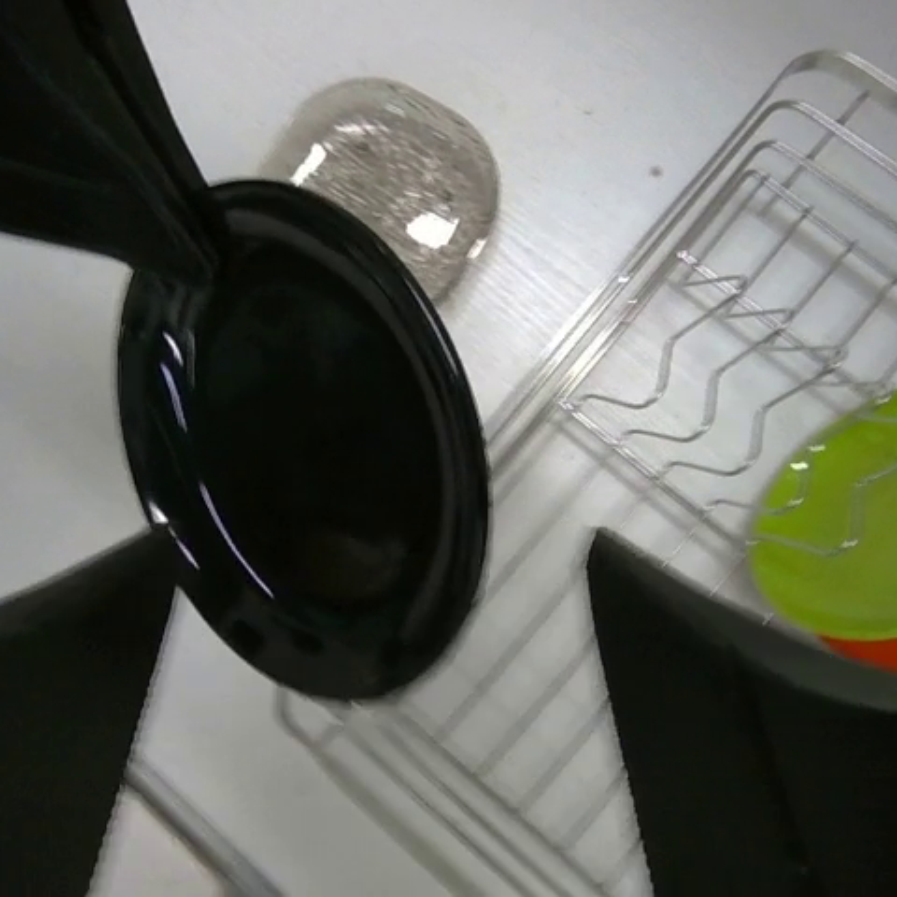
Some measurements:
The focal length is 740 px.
Tell me how much farther the gripper must advance to line up with the black plate at (301,425).
a) 6.3 cm b) 17.0 cm c) 10.4 cm
Answer:
a
find the forward offset of the rack at (825,271) from the fingertips along the approach axis
a) 76.8 cm b) 27.1 cm c) 38.3 cm d) 54.3 cm
Answer:
b
For alignment with the rack at (825,271), would you move the gripper left or right?
a) left b) right
Answer:
b
how far left or right do the fingers have to go to be in line with the black plate at (301,425)
a) right 2.7 cm b) left 2.7 cm
Answer:
b
